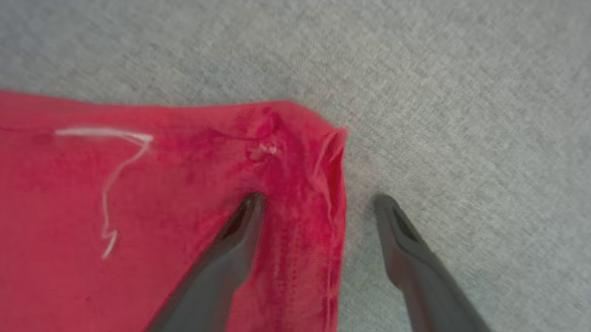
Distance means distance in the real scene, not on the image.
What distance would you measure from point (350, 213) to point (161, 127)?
0.222 ft

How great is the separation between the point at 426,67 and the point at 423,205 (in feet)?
0.157

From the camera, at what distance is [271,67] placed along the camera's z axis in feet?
0.299

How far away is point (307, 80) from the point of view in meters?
0.092

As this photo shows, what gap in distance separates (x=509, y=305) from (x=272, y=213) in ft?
0.339

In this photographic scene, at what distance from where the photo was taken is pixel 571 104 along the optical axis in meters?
0.100

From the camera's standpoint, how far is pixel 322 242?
9.6 centimetres

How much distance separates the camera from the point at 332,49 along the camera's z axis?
0.301 feet

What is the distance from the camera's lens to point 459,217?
0.101 meters

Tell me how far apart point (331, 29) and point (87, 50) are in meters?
0.075

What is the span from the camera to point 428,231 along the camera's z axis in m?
0.101

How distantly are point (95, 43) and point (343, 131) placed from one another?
0.266ft

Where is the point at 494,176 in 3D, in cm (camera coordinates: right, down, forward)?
(7.3, 0.4, 10.0)

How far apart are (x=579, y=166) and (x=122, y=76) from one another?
167mm

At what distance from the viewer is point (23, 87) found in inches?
3.49

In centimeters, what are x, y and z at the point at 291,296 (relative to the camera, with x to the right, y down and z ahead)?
(-0.2, 4.6, 9.8)

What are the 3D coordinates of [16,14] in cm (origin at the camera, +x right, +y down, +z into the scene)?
(-8.5, -4.6, 8.6)

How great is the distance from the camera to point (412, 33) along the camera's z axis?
3.65 inches
